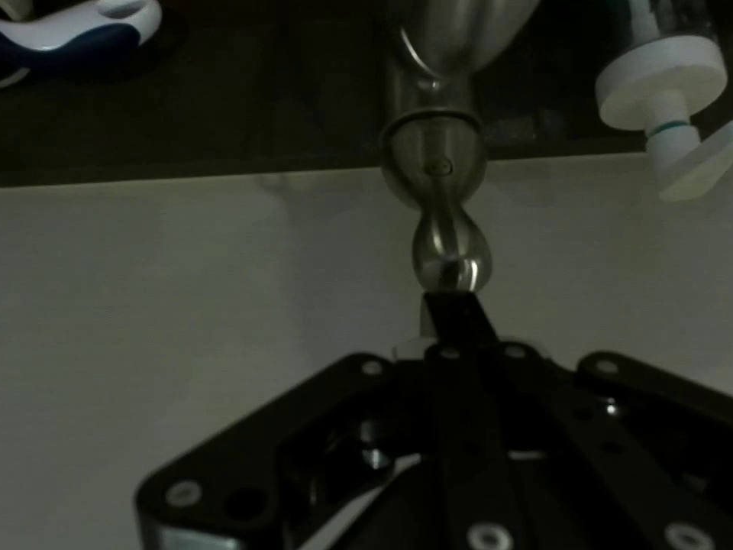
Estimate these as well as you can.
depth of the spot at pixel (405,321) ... 35.6 centimetres.
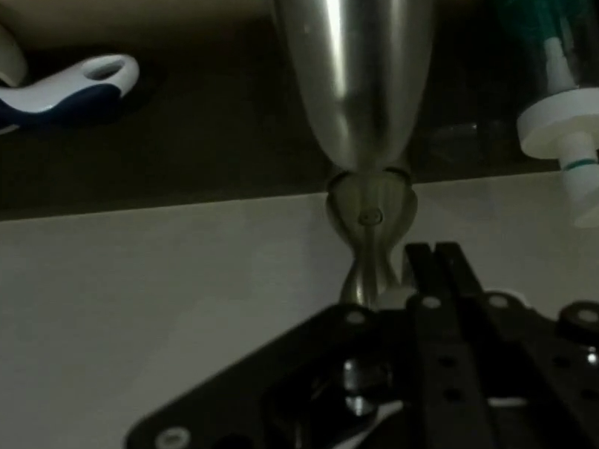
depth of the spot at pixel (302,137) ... 40.8 centimetres.
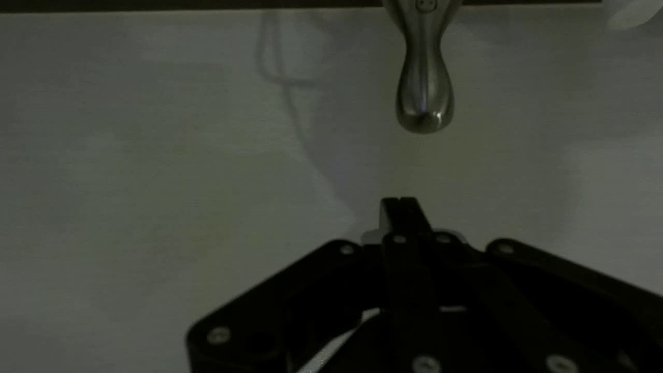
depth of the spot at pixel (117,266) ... 33.3 centimetres.
